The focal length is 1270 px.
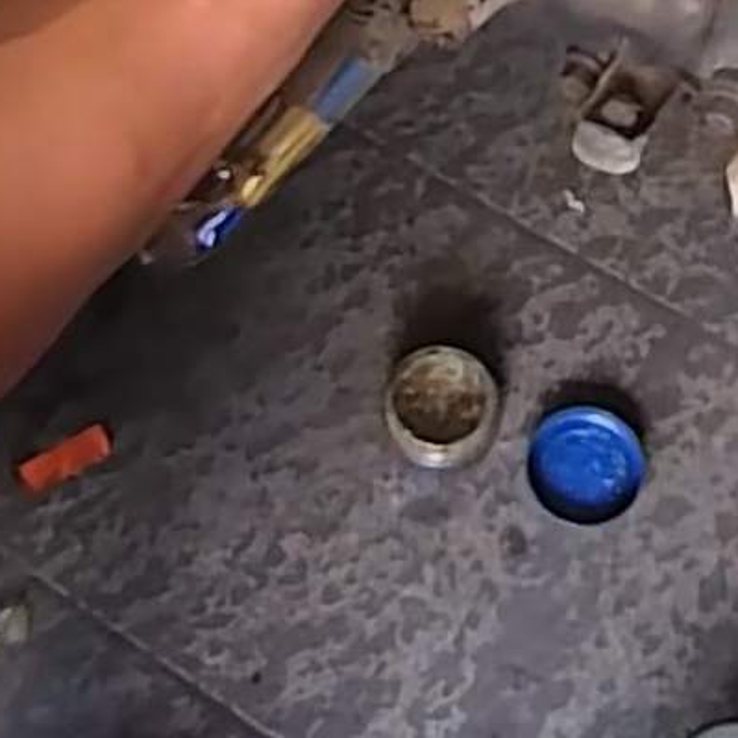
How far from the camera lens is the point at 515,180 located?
712mm

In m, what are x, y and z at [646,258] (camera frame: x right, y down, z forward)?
(0.154, -0.061, 0.693)

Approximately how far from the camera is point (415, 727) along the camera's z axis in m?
0.631

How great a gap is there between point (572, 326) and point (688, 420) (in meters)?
0.079

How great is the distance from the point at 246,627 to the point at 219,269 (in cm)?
19.5

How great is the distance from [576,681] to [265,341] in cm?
23.8

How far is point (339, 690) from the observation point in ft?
2.096

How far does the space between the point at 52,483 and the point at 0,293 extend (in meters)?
0.366

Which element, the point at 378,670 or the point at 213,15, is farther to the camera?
the point at 378,670

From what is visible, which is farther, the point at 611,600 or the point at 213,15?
the point at 611,600

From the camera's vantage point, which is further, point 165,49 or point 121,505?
point 121,505

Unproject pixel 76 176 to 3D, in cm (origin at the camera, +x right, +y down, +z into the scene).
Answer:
(-7.6, -5.1, 33.6)

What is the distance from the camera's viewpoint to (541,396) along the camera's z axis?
2.215ft

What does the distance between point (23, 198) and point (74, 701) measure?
38.1 centimetres

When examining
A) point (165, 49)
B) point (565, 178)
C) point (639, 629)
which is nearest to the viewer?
point (165, 49)

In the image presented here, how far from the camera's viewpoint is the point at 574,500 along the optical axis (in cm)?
65.1

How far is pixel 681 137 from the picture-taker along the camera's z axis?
71.1cm

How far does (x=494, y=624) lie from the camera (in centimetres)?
64.3

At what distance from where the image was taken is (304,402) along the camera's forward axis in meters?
0.682

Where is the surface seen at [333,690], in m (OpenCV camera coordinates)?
(-0.016, 0.155, 0.639)

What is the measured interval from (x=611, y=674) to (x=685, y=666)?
0.036 metres

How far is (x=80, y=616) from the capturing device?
66.0 centimetres

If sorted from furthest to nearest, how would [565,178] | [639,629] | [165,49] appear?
[565,178] → [639,629] → [165,49]
